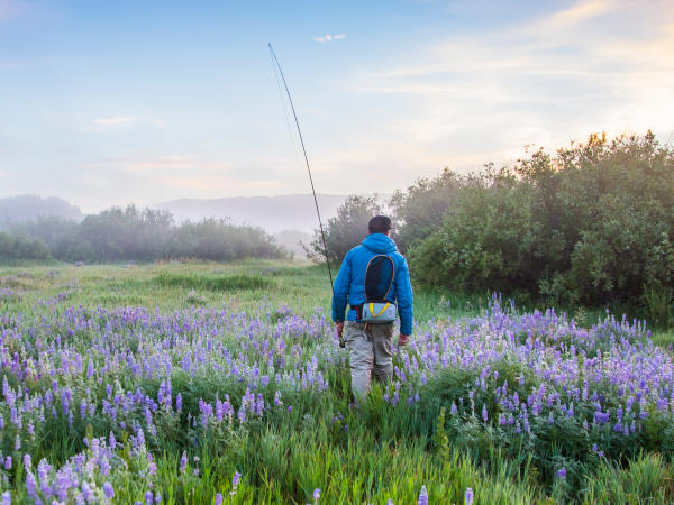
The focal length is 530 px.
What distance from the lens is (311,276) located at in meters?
21.8

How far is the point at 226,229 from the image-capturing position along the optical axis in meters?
37.0

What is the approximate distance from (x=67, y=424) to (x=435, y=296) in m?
11.1

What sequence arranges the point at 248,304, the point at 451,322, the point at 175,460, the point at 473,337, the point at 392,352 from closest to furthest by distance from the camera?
the point at 175,460 < the point at 392,352 < the point at 473,337 < the point at 451,322 < the point at 248,304

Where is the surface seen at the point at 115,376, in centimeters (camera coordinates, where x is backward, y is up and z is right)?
(-546, -134, -239)

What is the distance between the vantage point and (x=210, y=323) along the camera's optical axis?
29.4 feet

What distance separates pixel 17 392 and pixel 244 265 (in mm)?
23807

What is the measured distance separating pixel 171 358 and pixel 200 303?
6.30 metres

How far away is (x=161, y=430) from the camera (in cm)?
437

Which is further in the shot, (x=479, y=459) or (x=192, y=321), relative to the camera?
(x=192, y=321)

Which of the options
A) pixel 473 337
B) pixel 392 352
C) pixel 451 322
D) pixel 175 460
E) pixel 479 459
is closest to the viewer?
pixel 175 460

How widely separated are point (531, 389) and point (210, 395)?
3289 mm

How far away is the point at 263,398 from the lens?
209 inches

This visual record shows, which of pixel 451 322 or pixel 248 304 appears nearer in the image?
pixel 451 322

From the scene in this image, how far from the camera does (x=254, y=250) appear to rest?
37.1 m

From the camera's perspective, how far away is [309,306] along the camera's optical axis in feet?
38.3

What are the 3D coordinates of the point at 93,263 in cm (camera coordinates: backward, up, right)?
(-3169, -68, -1529)

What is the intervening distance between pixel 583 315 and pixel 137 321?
8595 millimetres

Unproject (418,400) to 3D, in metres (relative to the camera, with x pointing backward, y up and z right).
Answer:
(-5.64, -1.51, 0.80)

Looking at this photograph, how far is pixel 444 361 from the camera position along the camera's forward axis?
6233 mm

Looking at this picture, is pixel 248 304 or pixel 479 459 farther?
pixel 248 304

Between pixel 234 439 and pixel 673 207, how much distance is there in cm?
1178

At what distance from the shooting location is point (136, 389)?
194 inches
